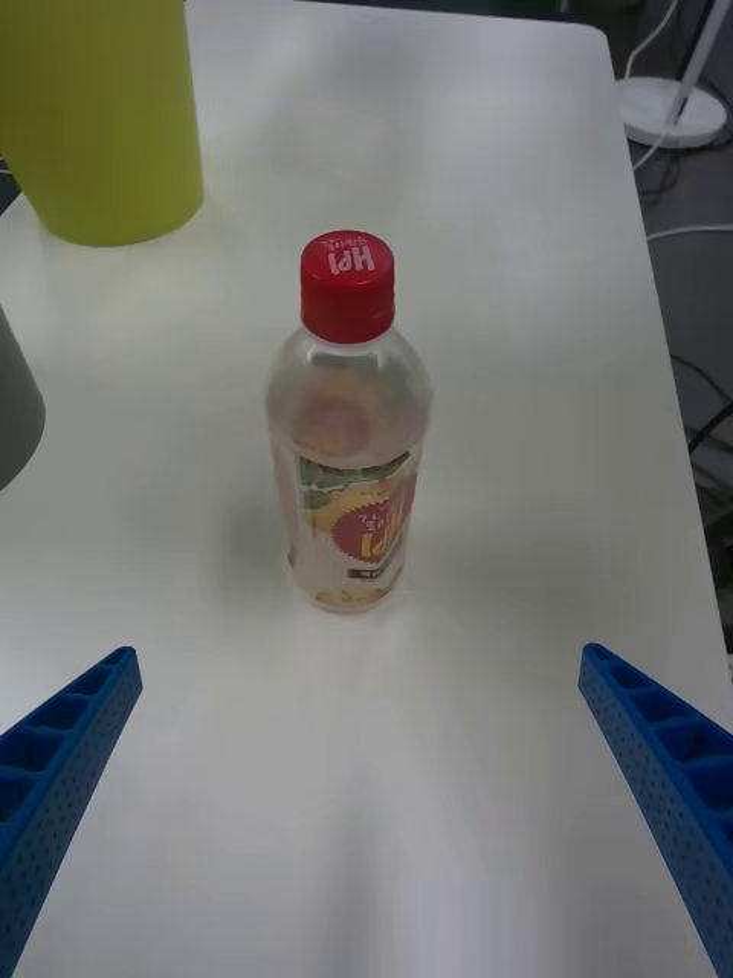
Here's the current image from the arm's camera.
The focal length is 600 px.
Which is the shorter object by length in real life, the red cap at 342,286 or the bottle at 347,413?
red cap
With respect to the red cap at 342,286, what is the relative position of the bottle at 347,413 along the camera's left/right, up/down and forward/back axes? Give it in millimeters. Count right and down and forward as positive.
0, 34, 33
